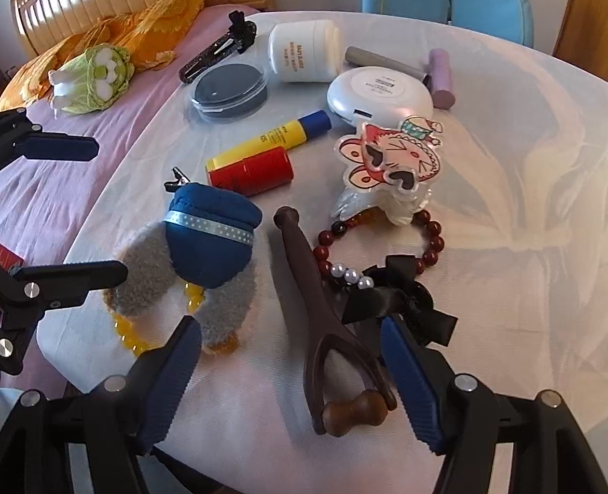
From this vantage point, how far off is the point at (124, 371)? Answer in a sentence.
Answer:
The camera is 0.173 meters from the point at (124, 371).
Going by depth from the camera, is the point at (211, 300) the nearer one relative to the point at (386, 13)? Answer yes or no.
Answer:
Yes
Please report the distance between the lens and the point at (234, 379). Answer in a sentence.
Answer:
I'd estimate 0.165 meters.
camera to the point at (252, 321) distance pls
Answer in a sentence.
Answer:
The point at (252, 321) sits about 0.179 meters away.
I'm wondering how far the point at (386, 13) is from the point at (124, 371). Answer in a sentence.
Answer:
It comes to 0.790 meters.
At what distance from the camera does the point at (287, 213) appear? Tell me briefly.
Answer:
Close to 0.185 meters.
